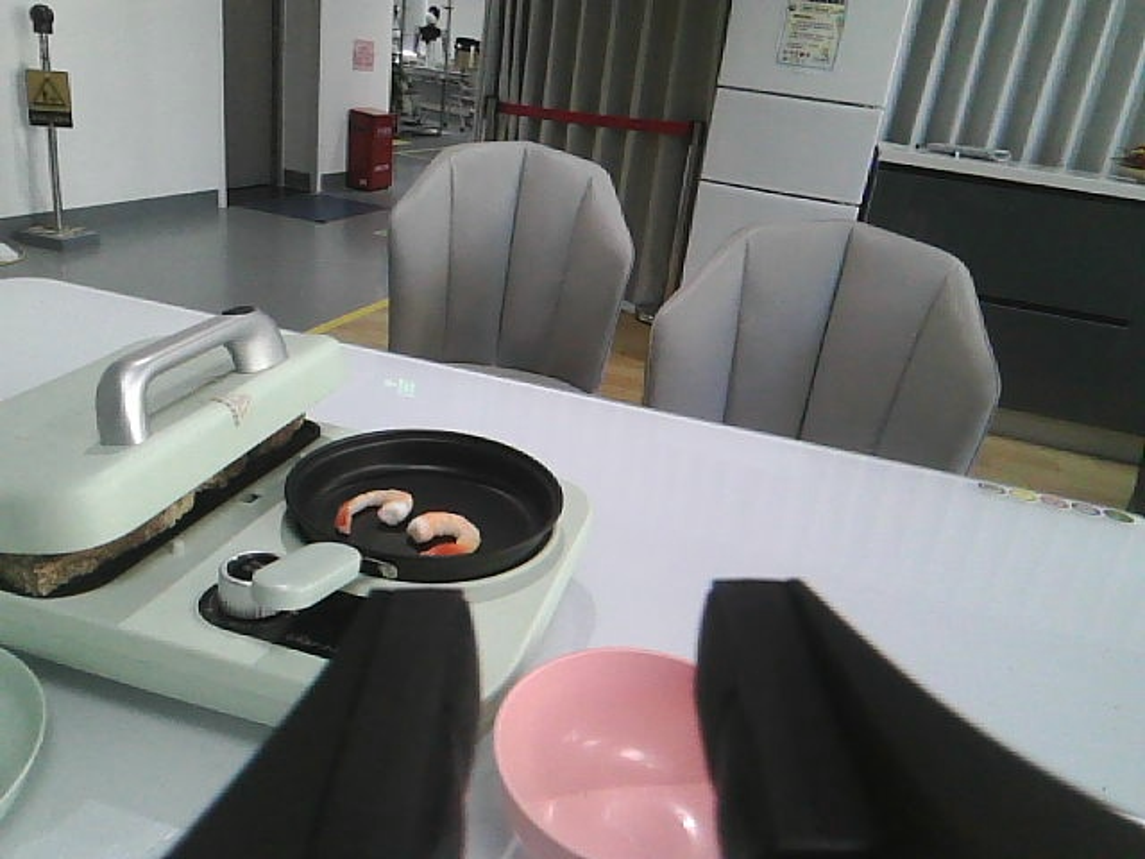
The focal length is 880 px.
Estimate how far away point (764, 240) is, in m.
1.326
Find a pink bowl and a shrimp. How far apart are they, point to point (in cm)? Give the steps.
Pink bowl: at (598, 750), depth ≈ 40.6 cm
Shrimp: at (435, 523), depth ≈ 51.7 cm
Difference across the image ≈ 12.8 cm
Depth difference = 51.7 − 40.6 = 11.1 cm
Distance = √(difference across the image² + depth difference²) = √(12.8² + 11.1²) = 16.9 cm
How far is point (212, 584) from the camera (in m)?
0.444
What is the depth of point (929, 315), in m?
1.236
